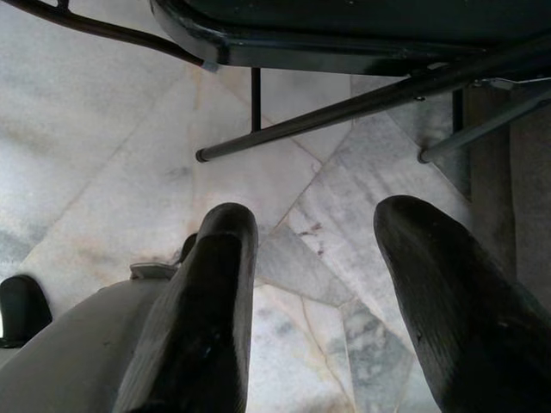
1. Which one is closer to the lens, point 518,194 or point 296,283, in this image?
That would be point 518,194.
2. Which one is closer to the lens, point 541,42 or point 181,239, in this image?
That would be point 541,42.
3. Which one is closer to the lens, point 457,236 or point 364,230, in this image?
That would be point 457,236.
